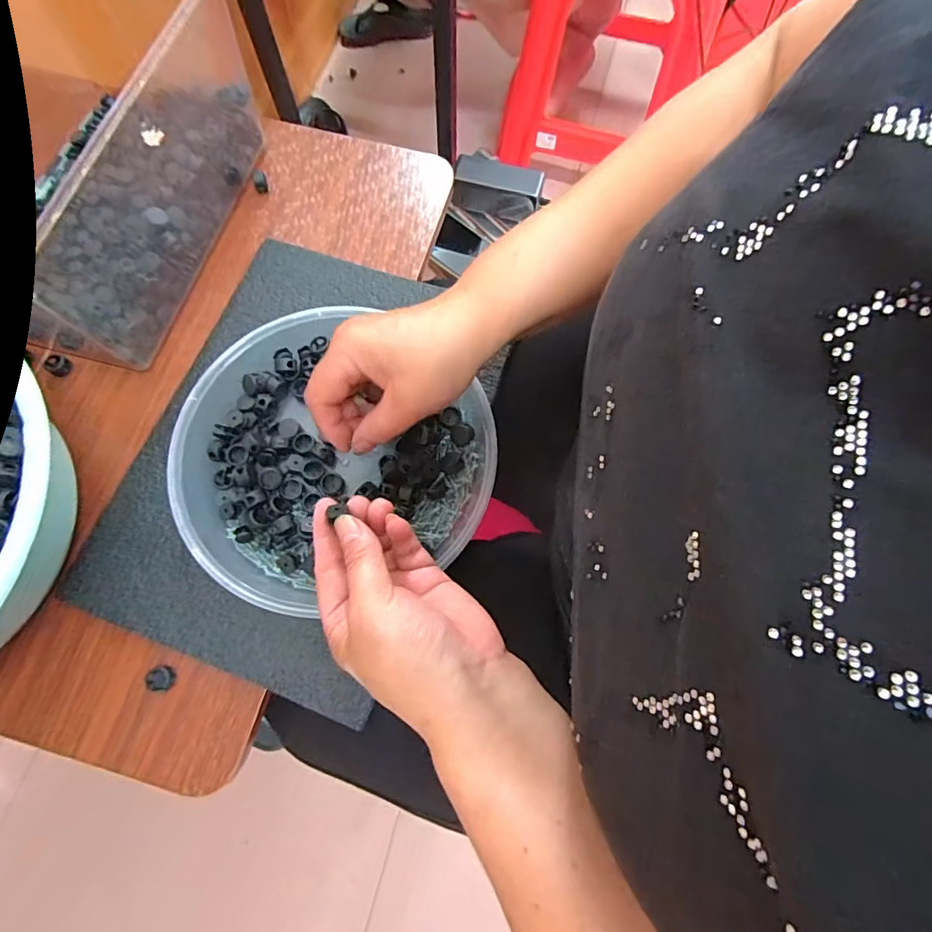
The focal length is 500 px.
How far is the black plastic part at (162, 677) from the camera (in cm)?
35.5
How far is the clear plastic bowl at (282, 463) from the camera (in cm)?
37.9
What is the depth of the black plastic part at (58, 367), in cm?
44.4
